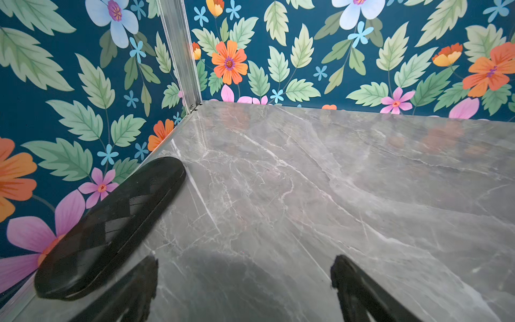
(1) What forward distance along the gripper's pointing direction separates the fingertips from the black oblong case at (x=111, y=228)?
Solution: 6.3 cm or so.
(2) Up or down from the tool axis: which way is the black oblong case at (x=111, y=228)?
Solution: In the gripper's frame, pointing straight at the black oblong case at (x=111, y=228) requires the gripper to move down.
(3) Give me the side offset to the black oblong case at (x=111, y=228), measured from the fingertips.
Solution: Roughly 12.9 cm left for the black oblong case at (x=111, y=228).
